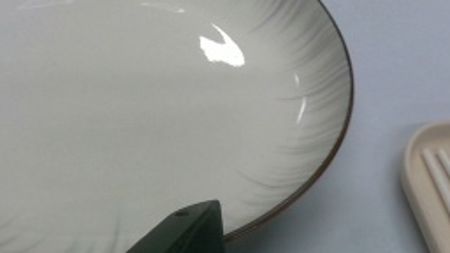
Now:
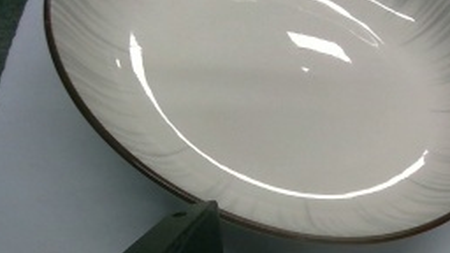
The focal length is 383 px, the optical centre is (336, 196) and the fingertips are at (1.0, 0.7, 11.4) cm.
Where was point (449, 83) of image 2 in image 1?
[300, 67]
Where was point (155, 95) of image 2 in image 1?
out of view
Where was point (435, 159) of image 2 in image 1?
[278, 152]
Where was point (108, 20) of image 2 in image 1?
out of view
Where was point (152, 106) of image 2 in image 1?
out of view
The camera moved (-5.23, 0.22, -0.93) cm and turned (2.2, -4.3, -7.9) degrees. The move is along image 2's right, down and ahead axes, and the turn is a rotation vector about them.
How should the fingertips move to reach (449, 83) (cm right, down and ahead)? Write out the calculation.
Same point in image 1: (300, 67)
Lens distortion: small
Corrected for the turn = (300, 67) rotated by (-2.2, 4.3, 7.9) degrees = (346, 82)
Disparity in x = 346 − 449 = -103 px
Pixels from centre = 346 − 336 = 10 px
Depth = (focal length × move right − pixels from centre × move ahead) ÷ disparity = (383 × (-5.23) − 10 × (-0.93)) ÷ (-103) = (-2003.09 − (-9.3)) ÷ (-103) = -1993.79 ÷ (-103) = 19.4 cm
Right of the camera = (x − centre x) × depth ÷ focal length = (449 − 336) × 19.4 ÷ 383 = 5.7 cm
Down from the camera = (y − centre y) × depth ÷ focal length = (83 − 196) × 19.4 ÷ 383 = -5.7 cm
From the fingertips = (right, down, depth) − fingertips = (5.7, -5.7, 19.4) − (1.0, 0.7, 11.4) = (4.7, -6.4, 8.0) cm
Would the fingertips close on that exact spot? no
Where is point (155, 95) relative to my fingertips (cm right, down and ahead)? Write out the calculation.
Same point in image 1: out of view, so can't triangulate
Depth by eye ≈ 14.6 cm
Right of the camera = (x − centre x) × depth ÷ focal length = (155 − 336) × 14.6 ÷ 383 = -6.9 cm
Down from the camera = (y − centre y) × depth ÷ focal length = (95 − 196) × 14.6 ÷ 383 = -3.9 cm
From the fingertips = (right, down, depth) − fingertips = (-6.9, -3.9, 14.6) − (1.0, 0.7, 11.4) = (-7.9, -4.6, 3.2) cm
Would the fingertips close on that exact spot? no
